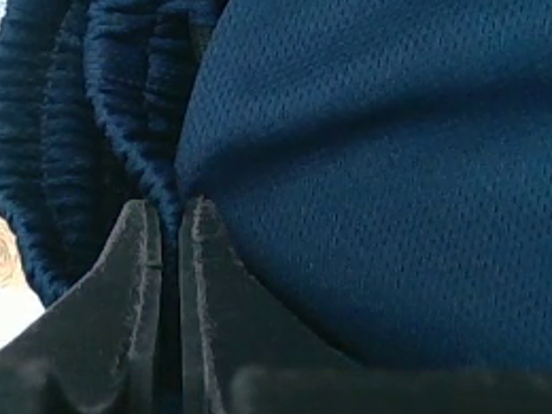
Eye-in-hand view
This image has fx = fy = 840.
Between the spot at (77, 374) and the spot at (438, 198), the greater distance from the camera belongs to the spot at (438, 198).
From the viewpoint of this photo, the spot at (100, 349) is 3 inches away.
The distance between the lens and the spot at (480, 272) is 6 inches.
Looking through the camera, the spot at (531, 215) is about 6 inches away.
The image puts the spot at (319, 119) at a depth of 6 inches.
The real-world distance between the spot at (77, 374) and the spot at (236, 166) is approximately 3 inches.
